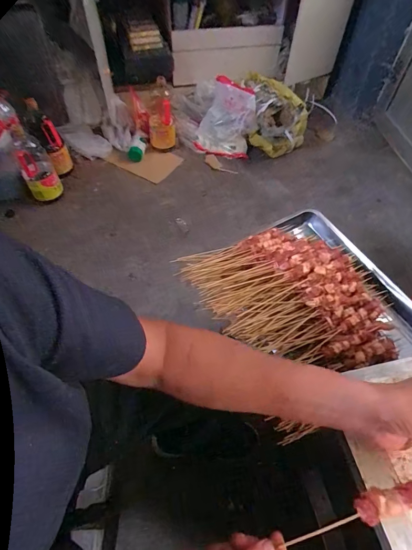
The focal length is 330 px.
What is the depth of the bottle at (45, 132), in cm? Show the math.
Endpoints: (23, 99), (72, 170)
Physical size ≈ 30.1 cm
Size in the image = sqrt((72 - 23)^2 + (170 - 99)^2) = 86 px
Depth = focal length * physical size / size in the image = 330 * 30.1 / 86 = 115.5 cm
